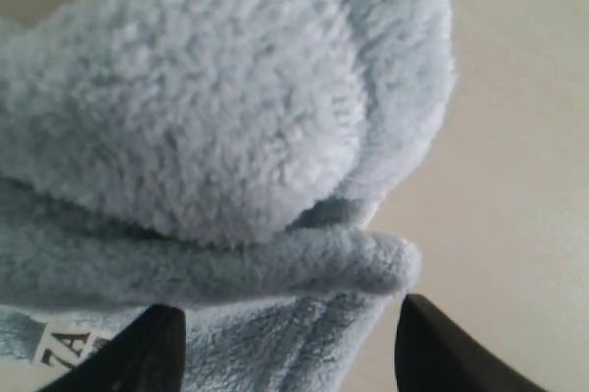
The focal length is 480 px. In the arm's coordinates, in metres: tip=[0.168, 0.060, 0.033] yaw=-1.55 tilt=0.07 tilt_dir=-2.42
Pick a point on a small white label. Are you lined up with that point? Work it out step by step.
Small white label: at (61, 346)
Going straight down, the gripper lands at: (290, 273)
Gap right in the picture ≈ -0.067 m
Gap up in the picture ≈ -0.022 m
Picture right, in the arm's axes = (cos(yaw), sin(yaw)) = (cos(-1.55), sin(-1.55)) = (0.021, -1.000)
Picture up, in the arm's axes = (-sin(yaw), cos(yaw)) = (1.000, 0.021)
Move = gap right × picture right + gap up × picture up = -0.067 × (0.021, -1.000) + (-0.022) × (1.000, 0.021) = (-0.023, 0.067) m
New position = tip + move = (0.168, 0.060) + (-0.023, 0.067) = (0.145, 0.127) m
Length of the move = √((-0.023)² + 0.067²) = 0.071 m
Lined up (within 0.02 m)? 0.071 ≥ 0.02, so no
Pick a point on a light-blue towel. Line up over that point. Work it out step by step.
Light-blue towel: at (211, 132)
Going straight down, the gripper lands at: (290, 273)
Gap right in the picture ≈ -0.016 m
Gap up in the picture ≈ 0.055 m
Picture right, in the arm's axes = (cos(yaw), sin(yaw)) = (cos(-1.55), sin(-1.55)) = (0.021, -1.000)
Picture up, in the arm's axes = (-sin(yaw), cos(yaw)) = (1.000, 0.021)
Move = gap right × picture right + gap up × picture up = -0.016 × (0.021, -1.000) + 0.055 × (1.000, 0.021) = (0.055, 0.017) m
New position = tip + move = (0.168, 0.060) + (0.055, 0.017) = (0.223, 0.077) m
Length of the move = √(0.055² + 0.017²) = 0.058 m
Lined up to begin with (within 0.02 m)? 0.058 ≥ 0.02, so no
